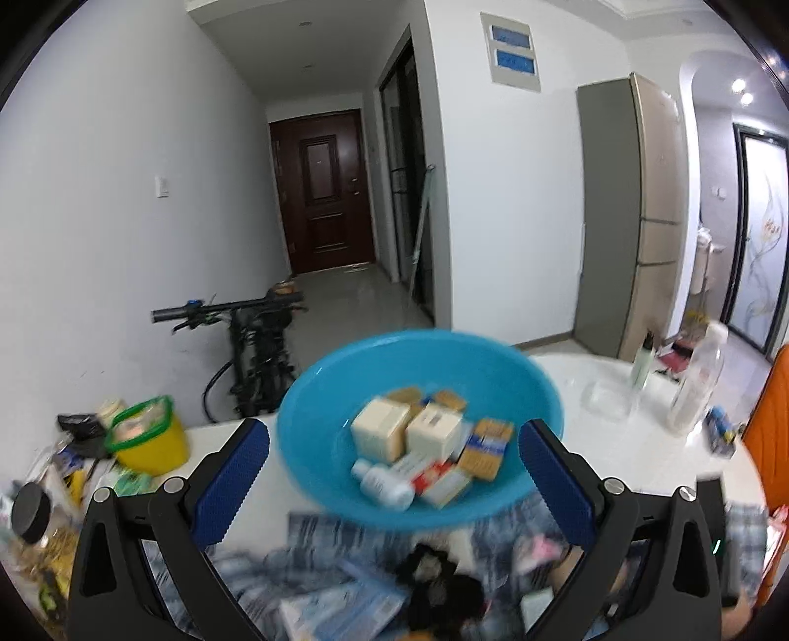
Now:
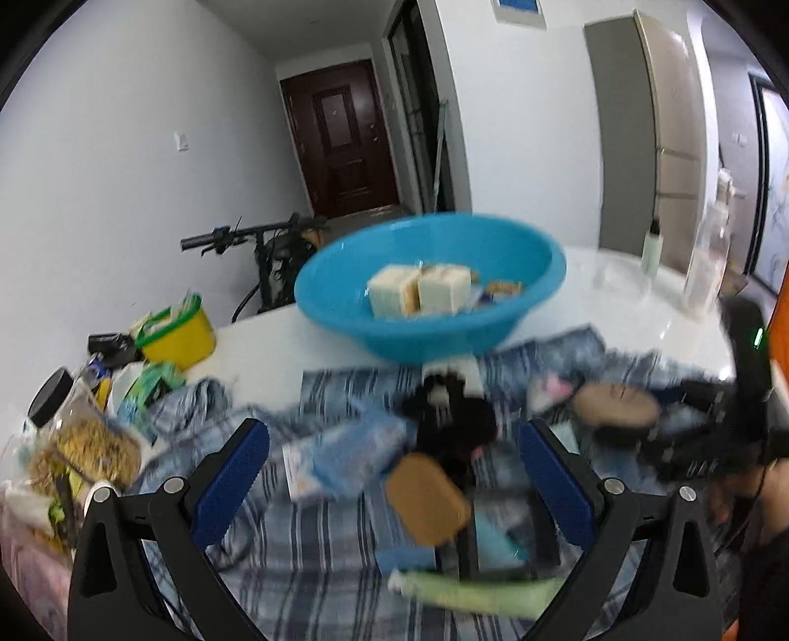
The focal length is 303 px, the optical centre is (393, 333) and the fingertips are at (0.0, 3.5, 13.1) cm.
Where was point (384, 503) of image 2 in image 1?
out of view
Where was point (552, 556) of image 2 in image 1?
out of view
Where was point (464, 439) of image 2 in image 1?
[455, 613]
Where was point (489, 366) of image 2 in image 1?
[478, 522]
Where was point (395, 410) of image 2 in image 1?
[385, 566]
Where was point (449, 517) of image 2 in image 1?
out of view
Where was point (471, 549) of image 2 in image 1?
out of view
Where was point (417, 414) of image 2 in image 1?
[409, 580]
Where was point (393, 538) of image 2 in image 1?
out of view
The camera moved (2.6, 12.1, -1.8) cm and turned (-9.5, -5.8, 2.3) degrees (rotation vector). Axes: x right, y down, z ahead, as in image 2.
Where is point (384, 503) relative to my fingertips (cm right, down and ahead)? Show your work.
Same point in image 1: out of view, so can't triangulate
Estimated depth ≈ 19.8 cm
Right of the camera ≈ -0.6 cm
Down from the camera ≈ 12.5 cm
From the fingertips = (right, down, depth) − fingertips = (-0.6, 12.5, 19.8) − (0.0, 3.5, 13.1) = (-0.6, 9.0, 6.7) cm
Between the fingers? no
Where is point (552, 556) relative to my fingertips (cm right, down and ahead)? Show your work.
Same point in image 1: out of view, so can't triangulate
Estimated depth ≈ 14.2 cm
Right of the camera ≈ 10.8 cm
Down from the camera ≈ 15.1 cm
From the fingertips = (right, down, depth) − fingertips = (10.8, 15.1, 14.2) − (0.0, 3.5, 13.1) = (10.8, 11.6, 1.1) cm
Between the fingers? no
